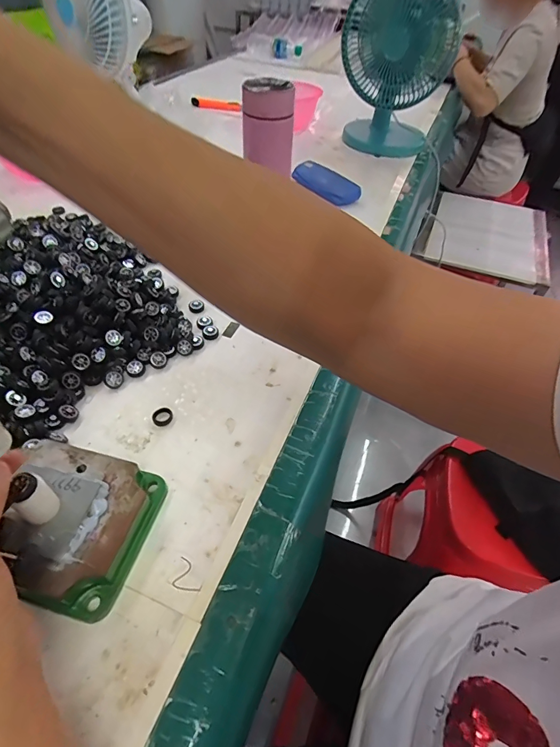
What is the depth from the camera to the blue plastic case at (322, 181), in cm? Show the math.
Opposite edges: (296, 166), (357, 201)
Actual size parallel to the image plane ≈ 13.4 cm
Apparent size = √((357 − 296)² + (201 − 166)²) = 70 px
Focal length ≈ 400 px
Distance = focal length × actual size ÷ apparent size = 400 × 13.4 ÷ 70 = 76.6 cm
